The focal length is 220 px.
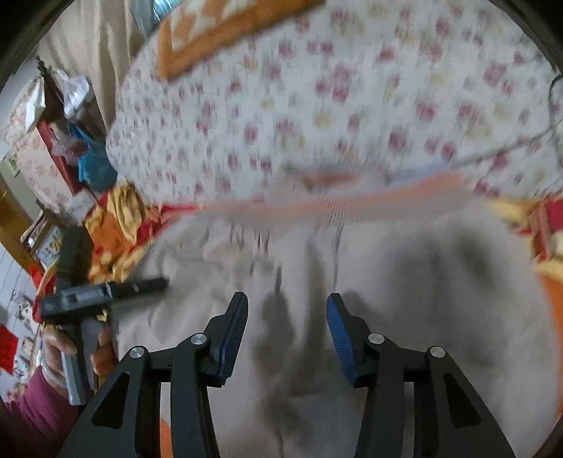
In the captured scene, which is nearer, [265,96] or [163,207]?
[265,96]

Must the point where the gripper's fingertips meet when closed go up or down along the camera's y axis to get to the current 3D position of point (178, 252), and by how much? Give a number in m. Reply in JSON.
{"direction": "up", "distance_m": 0.024}

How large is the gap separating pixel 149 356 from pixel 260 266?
0.118 metres

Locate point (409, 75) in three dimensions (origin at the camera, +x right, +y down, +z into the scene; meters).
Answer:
(0.161, -0.215, 0.185)

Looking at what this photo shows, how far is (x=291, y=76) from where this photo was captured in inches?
10.25

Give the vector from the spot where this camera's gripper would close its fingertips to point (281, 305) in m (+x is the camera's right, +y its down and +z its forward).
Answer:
(-0.004, 0.008, 0.015)

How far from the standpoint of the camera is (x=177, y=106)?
0.377 m

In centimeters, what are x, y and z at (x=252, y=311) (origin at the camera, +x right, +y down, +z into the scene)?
(-2.3, 5.1, 14.9)

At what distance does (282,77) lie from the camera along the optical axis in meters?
0.267

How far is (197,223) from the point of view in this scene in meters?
0.242

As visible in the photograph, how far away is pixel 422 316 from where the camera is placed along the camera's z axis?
0.102m

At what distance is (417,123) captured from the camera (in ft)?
0.650

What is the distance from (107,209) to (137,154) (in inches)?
7.39

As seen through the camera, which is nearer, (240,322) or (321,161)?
(240,322)

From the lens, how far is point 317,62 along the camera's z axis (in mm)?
240

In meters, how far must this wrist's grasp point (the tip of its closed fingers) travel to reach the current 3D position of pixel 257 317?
0.032

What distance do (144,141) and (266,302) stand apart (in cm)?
61.5

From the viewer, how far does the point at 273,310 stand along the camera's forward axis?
5.71 inches

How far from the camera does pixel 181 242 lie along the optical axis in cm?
22.9

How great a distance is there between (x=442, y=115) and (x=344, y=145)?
0.460 feet

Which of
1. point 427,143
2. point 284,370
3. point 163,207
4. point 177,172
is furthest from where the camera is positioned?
point 163,207

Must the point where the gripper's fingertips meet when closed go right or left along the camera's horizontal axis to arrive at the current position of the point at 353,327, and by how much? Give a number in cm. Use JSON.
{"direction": "right", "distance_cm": 2.8}

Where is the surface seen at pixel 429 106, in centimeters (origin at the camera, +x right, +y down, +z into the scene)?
(17.6, -16.3, 18.3)

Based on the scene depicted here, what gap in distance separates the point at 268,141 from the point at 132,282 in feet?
0.854

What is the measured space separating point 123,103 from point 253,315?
2.511ft

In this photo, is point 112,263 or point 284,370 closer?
point 284,370

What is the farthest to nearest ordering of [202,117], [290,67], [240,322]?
[202,117] > [290,67] > [240,322]
